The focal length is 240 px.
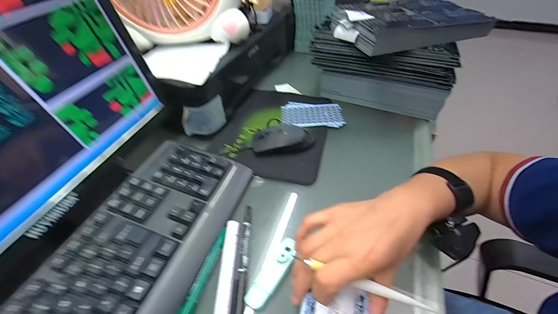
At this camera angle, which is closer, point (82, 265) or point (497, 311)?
point (82, 265)

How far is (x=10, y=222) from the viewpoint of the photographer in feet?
0.80

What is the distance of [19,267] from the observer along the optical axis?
12.61 inches

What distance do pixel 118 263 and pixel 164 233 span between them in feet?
0.18

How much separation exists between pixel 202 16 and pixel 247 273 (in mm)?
414

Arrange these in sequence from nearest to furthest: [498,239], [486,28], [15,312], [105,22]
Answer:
[15,312] → [105,22] → [486,28] → [498,239]

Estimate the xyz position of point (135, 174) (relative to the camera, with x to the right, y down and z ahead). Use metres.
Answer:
(-0.215, 0.027, 0.352)

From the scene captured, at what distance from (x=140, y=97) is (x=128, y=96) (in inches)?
0.81

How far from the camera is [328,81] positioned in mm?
512

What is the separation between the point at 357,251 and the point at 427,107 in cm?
38.5

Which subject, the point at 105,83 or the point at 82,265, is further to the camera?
the point at 105,83

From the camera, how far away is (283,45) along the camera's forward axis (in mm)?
645

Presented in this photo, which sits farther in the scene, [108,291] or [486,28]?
[486,28]

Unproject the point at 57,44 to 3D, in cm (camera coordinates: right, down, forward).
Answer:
(-24.3, -12.3, 25.8)

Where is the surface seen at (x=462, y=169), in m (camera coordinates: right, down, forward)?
(0.261, 0.018, 0.334)

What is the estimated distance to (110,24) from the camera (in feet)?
1.00

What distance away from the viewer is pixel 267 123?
19.04 inches

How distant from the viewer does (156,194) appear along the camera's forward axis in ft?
1.08

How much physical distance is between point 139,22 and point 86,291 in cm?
40.0

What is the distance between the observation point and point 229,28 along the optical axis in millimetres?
427

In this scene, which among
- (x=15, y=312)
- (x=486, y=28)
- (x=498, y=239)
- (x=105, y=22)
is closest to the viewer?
(x=15, y=312)

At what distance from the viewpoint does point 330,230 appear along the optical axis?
9.47 inches

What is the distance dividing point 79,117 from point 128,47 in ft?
0.39
